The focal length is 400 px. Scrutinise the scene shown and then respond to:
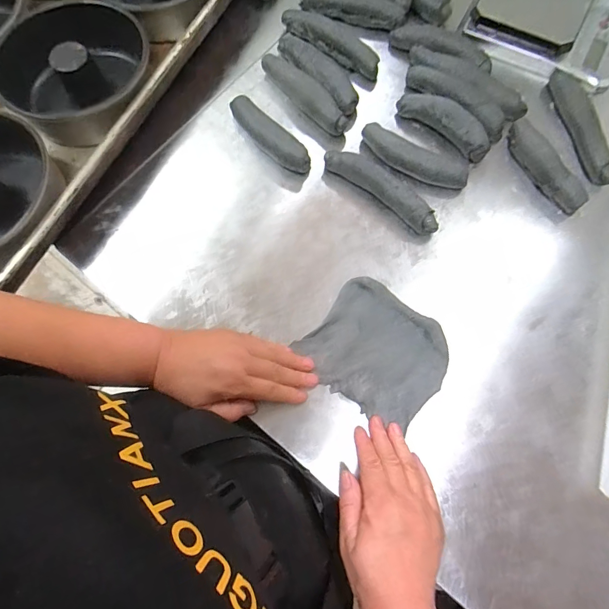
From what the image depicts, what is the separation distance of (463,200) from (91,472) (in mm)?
444

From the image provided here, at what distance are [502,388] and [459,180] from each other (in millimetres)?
235

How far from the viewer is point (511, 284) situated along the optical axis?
43.3 cm

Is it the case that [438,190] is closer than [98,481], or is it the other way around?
[98,481]

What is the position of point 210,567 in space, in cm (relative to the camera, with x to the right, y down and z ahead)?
(-4.2, 11.8, 17.0)

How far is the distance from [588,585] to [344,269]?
0.365 m

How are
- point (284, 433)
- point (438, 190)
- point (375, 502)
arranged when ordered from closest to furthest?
1. point (375, 502)
2. point (284, 433)
3. point (438, 190)

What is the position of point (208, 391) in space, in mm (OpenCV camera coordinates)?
(-86, 78, 346)

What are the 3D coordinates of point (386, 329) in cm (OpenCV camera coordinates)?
(8.3, 2.6, 40.4)

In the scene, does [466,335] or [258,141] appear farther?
[258,141]

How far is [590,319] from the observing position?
1.360 ft

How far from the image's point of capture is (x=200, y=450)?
0.270 meters

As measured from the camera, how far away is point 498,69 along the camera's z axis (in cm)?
52.0

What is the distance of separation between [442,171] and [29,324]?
0.430 meters

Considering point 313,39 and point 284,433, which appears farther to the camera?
point 313,39

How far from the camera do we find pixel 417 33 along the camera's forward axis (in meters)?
0.521

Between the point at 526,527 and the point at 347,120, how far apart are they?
0.465 metres

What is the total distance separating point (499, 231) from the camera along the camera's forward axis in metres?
0.451

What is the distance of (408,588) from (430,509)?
0.061 metres

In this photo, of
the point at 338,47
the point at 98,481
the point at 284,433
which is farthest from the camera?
the point at 338,47

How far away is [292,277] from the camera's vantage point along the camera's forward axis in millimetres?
434

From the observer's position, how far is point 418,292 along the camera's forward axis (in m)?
0.432

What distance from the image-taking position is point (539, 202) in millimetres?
463
